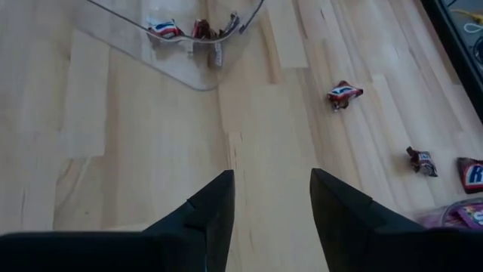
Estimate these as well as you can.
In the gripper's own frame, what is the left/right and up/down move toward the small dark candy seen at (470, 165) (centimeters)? right: 28.8 cm, down: 9.1 cm
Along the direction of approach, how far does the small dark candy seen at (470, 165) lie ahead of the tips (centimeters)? 19.2 cm
